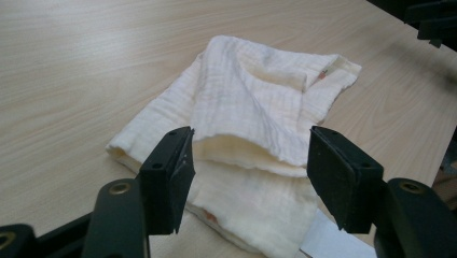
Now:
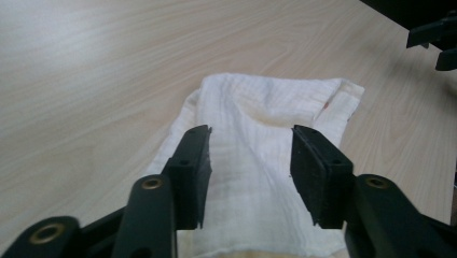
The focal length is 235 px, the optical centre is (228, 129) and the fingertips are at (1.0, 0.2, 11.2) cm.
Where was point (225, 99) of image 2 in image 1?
[228, 51]
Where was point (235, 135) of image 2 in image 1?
[234, 79]
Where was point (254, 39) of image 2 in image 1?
[265, 23]
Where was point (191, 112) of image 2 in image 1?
[199, 63]
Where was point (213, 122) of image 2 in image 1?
[215, 67]
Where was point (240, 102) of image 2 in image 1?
[242, 60]
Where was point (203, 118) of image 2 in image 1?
[209, 66]
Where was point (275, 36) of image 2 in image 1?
[284, 23]
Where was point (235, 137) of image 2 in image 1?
[234, 80]
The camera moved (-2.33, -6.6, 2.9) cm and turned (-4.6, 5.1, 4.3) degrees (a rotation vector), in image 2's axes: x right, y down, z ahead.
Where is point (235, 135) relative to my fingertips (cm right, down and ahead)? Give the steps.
In image 1: (234, 79)
Lens distortion: small
With the camera's turn undone = (234, 79) rotated by (4.6, -5.1, -4.3) degrees = (208, 59)
Parallax in y = 59 - 135 = -76 px
Pixels from centre = 59 - 129 = -70 px
Depth = (focal length * move down - pixels from centre * move ahead) / parallax = (235 * (-6.6) - (-70) * 2.9) / (-76) = (-1551 - (-203)) / (-76) = -1348 / (-76) = 17.7 cm
Right of the camera = (x - centre x) * depth / focal length = (235 - 228) * 17.7 / 235 = 0.5 cm
Down from the camera = (y - centre y) * depth / focal length = (135 - 129) * 17.7 / 235 = 0.5 cm
Offset = (right, down, depth) - fingertips = (0.5, 0.5, 17.7) - (1.0, 0.2, 11.2) = (-0.5, 0.3, 6.5) cm
Between the fingers? no
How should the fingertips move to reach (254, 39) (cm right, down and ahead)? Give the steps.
In image 1: (265, 23)
Lens distortion: small
With the camera's turn undone = (265, 23) rotated by (4.6, -5.1, -4.3) degrees = (236, -1)
Parallax in y = -1 - 39 = -40 px
Pixels from centre = -1 - 129 = -130 px
Depth = (focal length * move down - pixels from centre * move ahead) / parallax = (235 * (-6.6) - (-130) * 2.9) / (-40) = (-1551 - (-377)) / (-40) = -1174 / (-40) = 29.4 cm
Right of the camera = (x - centre x) * depth / focal length = (254 - 228) * 29.4 / 235 = 3.3 cm
Down from the camera = (y - centre y) * depth / focal length = (39 - 129) * 29.4 / 235 = -11.3 cm
Offset = (right, down, depth) - fingertips = (3.3, -11.3, 29.4) - (1.0, 0.2, 11.2) = (2.3, -11.5, 18.2) cm
Between the fingers? no
